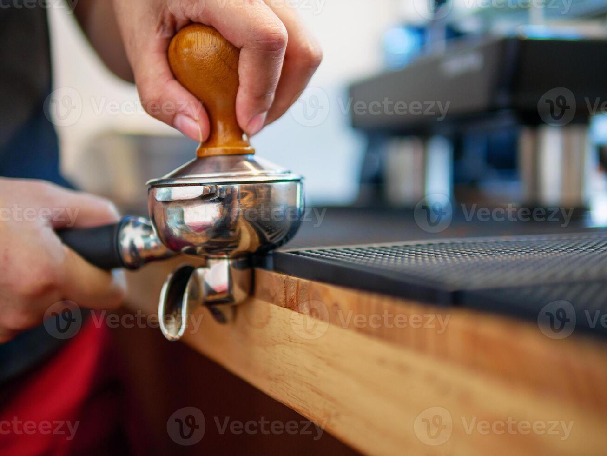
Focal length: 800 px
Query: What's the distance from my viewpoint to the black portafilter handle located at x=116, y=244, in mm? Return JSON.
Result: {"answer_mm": 376}
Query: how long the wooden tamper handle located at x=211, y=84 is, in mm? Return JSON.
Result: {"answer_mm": 59}
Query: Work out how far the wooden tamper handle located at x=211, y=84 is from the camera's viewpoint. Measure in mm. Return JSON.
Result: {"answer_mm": 347}
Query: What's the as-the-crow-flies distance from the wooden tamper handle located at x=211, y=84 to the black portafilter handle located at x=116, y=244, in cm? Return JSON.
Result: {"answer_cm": 8.9}
